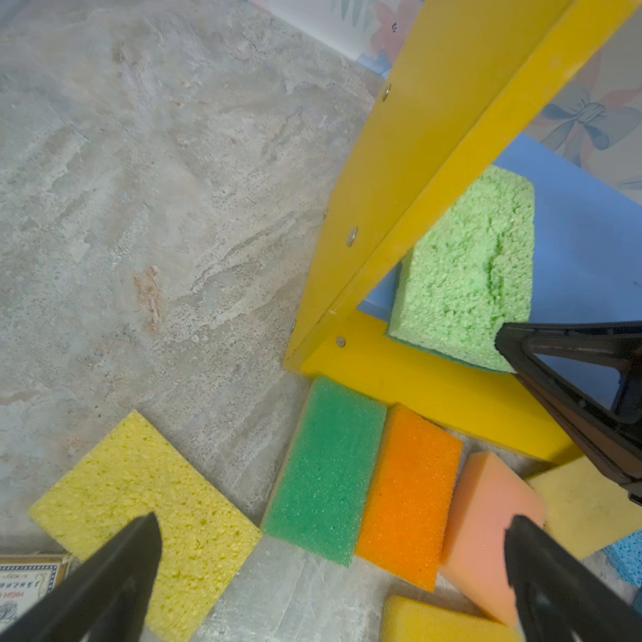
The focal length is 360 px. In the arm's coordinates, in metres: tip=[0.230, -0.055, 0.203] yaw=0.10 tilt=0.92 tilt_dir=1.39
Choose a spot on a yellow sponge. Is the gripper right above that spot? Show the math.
Yellow sponge: pixel (134, 475)
Going straight down, the gripper lands at: (237, 513)
Offset right in the image ≈ -0.068 m
Offset up in the image ≈ 0.023 m
Image right, in the arm's axes = (cos(yaw), sin(yaw)) = (cos(0.10), sin(0.10)) = (0.995, 0.100)
Image up, in the arm's axes = (-sin(yaw), cos(yaw)) = (-0.100, 0.995)
Move = offset right · image right + offset up · image up = -0.068 · (0.995, 0.100) + 0.023 · (-0.100, 0.995) = (-0.070, 0.016) m
Target = tip + move = (0.230, -0.055) + (-0.070, 0.016) = (0.160, -0.039) m
Length of the move = √((-0.070)² + 0.016²) = 0.072 m
Lined up (within 0.02 m)? 0.072 ≥ 0.02, so no
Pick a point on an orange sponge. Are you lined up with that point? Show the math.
Orange sponge: pixel (419, 458)
Going straight down, the gripper lands at: (237, 513)
Offset right in the image ≈ 0.147 m
Offset up in the image ≈ 0.036 m
Image right, in the arm's axes = (cos(yaw), sin(yaw)) = (cos(0.10), sin(0.10)) = (0.995, 0.100)
Image up, in the arm's axes = (-sin(yaw), cos(yaw)) = (-0.100, 0.995)
Move = offset right · image right + offset up · image up = 0.147 · (0.995, 0.100) + 0.036 · (-0.100, 0.995) = (0.143, 0.051) m
Target = tip + move = (0.230, -0.055) + (0.143, 0.051) = (0.373, -0.004) m
Length of the move = √(0.143² + 0.051²) = 0.152 m
Lined up (within 0.02 m)? 0.152 ≥ 0.02, so no
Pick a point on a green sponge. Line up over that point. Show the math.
Green sponge: pixel (465, 270)
Going straight down, the gripper lands at: (237, 513)
Offset right in the image ≈ 0.090 m
Offset up in the image ≈ 0.112 m
Image right, in the arm's axes = (cos(yaw), sin(yaw)) = (cos(0.10), sin(0.10)) = (0.995, 0.100)
Image up, in the arm's axes = (-sin(yaw), cos(yaw)) = (-0.100, 0.995)
Move = offset right · image right + offset up · image up = 0.090 · (0.995, 0.100) + 0.112 · (-0.100, 0.995) = (0.078, 0.120) m
Target = tip + move = (0.230, -0.055) + (0.078, 0.120) = (0.308, 0.065) m
Length of the move = √(0.078² + 0.120²) = 0.143 m
Already lined up (within 0.02 m)? 0.143 ≥ 0.02, so no
